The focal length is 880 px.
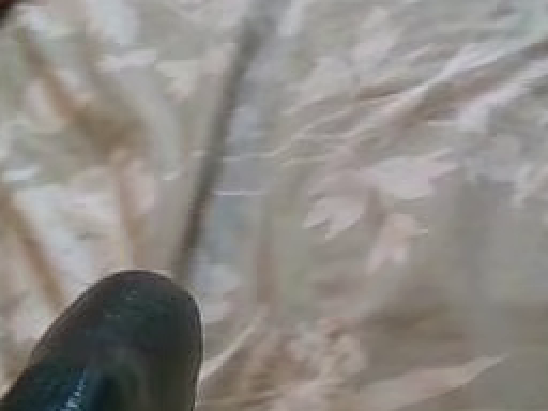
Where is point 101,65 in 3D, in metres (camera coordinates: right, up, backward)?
(-0.100, 0.080, -0.519)

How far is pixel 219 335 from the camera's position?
38.3 cm

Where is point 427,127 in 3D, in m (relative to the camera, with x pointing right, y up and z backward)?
(0.074, 0.037, -0.414)

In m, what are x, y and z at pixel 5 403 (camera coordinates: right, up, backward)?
(-0.022, -0.017, -0.072)

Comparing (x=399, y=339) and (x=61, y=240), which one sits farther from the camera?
(x=61, y=240)

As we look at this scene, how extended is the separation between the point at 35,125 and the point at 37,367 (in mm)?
446

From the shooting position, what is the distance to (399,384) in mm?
341

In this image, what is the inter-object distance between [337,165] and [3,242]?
0.582ft

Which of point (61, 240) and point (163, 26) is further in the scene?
point (163, 26)

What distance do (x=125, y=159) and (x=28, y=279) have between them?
8.1 cm

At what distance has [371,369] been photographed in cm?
34.8

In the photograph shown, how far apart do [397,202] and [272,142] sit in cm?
8.1

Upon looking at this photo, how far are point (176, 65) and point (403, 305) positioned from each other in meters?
0.21

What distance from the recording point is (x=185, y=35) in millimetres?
513

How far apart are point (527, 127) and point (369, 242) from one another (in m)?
0.09

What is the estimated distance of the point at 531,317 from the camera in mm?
338

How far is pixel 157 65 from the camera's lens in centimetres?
50.5

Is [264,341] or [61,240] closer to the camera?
[264,341]

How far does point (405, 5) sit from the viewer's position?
1.544 feet

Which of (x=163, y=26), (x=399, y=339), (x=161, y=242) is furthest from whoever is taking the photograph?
(x=163, y=26)

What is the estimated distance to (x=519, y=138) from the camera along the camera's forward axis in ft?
1.29

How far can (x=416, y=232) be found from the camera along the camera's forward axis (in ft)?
1.25

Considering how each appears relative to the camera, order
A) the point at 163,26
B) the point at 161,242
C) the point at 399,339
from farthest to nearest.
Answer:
the point at 163,26, the point at 161,242, the point at 399,339
